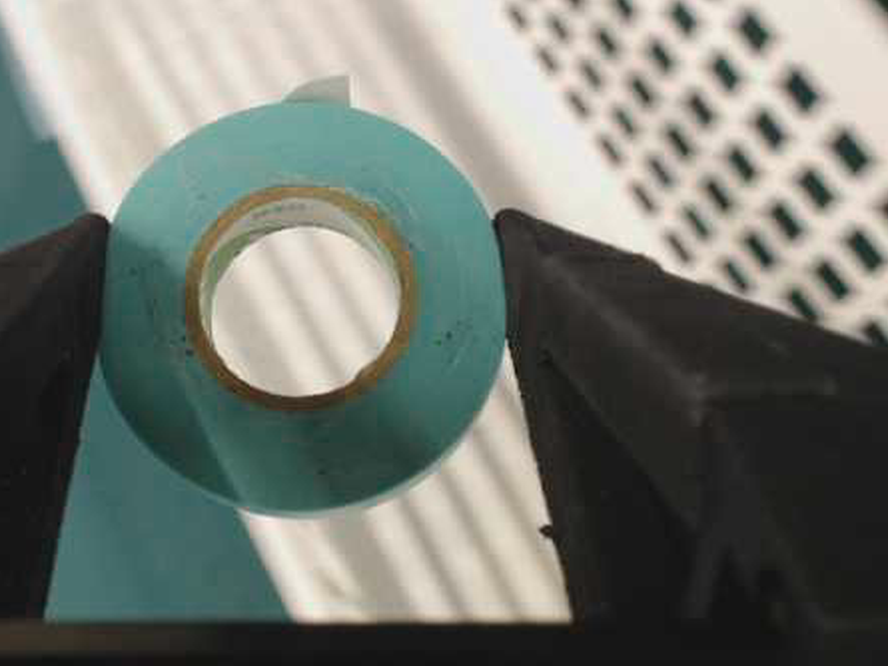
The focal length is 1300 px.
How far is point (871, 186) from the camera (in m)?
0.246
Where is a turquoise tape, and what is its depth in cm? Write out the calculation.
Location: (358, 176)
Edge pixels: (104, 308), (503, 308)
Span in pixels = 503 − 104 = 399 px
Real span ≈ 4.5 cm
Distance = focal length × real span / span in pixels = 1300 × 4.5 / 399 = 14.7 cm
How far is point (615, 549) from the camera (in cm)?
11.9
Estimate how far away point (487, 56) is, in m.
0.371
